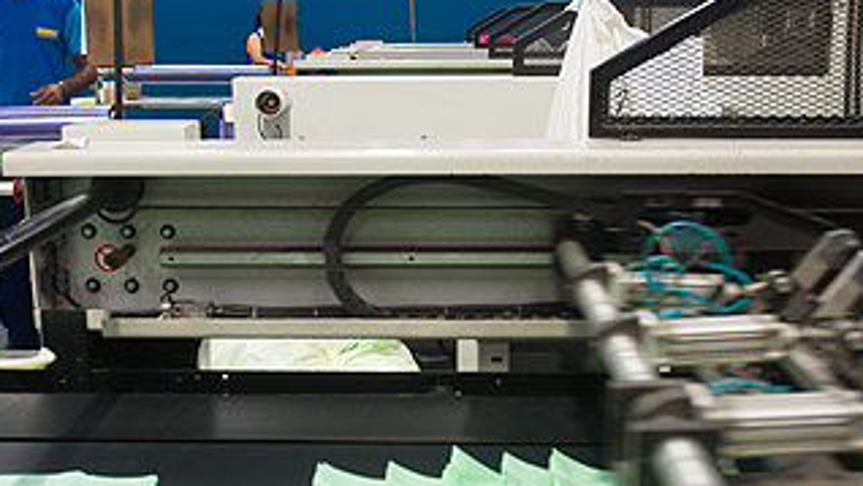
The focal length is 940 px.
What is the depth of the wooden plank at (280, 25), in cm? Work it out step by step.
Edges: (280, 0), (280, 53)
True size ~ 28.6 cm
Size in the image = 53 - 0 = 53 px
Distance = focal length * true size / size in the image = 940 * 28.6 / 53 = 507.2 cm
